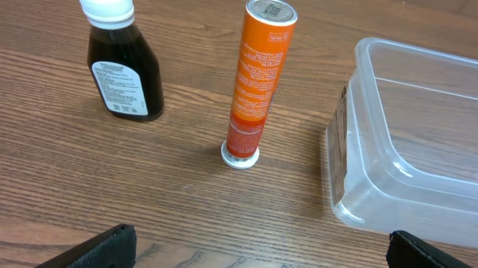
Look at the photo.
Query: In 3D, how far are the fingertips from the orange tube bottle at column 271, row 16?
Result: ~10.5 cm
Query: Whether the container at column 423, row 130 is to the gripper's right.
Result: yep
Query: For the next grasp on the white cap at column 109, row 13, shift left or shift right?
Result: left
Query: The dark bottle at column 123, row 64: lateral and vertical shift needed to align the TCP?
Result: 9.9 cm to the left, 4.2 cm up
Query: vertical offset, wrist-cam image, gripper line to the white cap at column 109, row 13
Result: 7.5 cm up
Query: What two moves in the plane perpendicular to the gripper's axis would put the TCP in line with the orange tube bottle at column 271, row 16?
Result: 0.6 cm to the right, 7.3 cm up
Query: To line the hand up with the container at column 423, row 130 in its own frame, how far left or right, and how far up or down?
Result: 19.3 cm to the right, 4.7 cm down
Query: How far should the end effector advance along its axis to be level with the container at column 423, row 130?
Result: ~21.8 cm
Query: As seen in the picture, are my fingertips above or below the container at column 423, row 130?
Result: below
